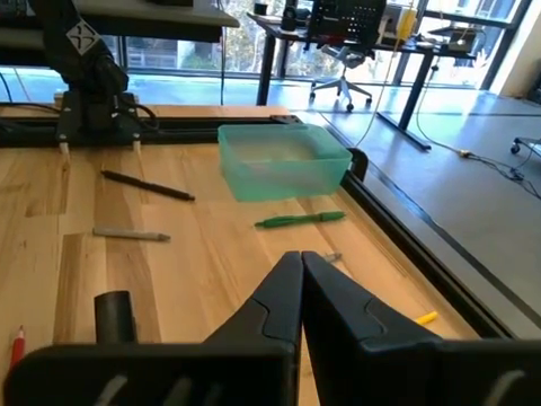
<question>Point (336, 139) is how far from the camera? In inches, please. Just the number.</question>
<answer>23.7</answer>
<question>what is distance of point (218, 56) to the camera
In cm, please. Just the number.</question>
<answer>354.0</answer>
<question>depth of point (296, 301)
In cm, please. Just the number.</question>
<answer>7.3</answer>
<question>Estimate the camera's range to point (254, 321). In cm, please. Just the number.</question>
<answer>6.4</answer>
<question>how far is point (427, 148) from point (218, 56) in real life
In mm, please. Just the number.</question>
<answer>2128</answer>
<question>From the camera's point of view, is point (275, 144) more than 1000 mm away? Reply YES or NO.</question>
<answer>NO</answer>
